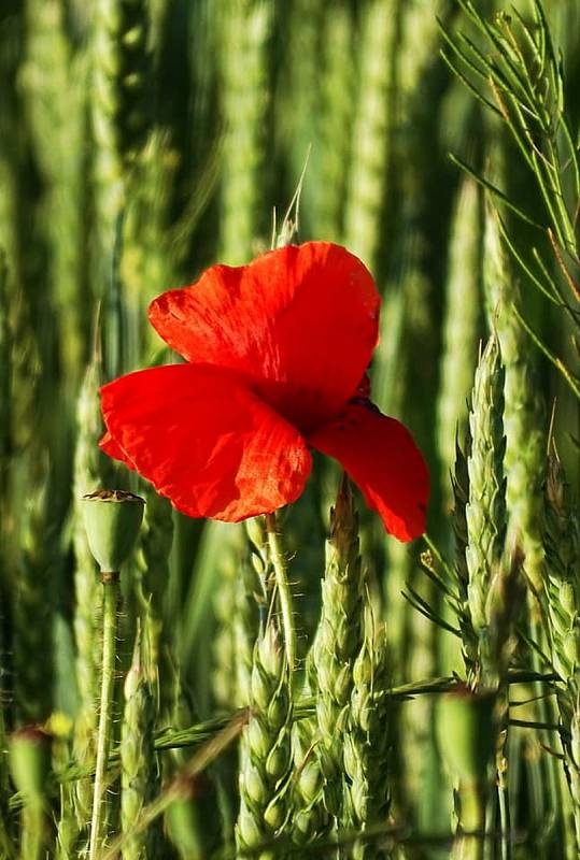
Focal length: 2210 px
camera range to the red poppy flower: 0.459 m
straight-line distance the red poppy flower at 266,393 to the red petal at 281,326: 0.016 m
depth reading for the surface at 15,714: 0.569 m
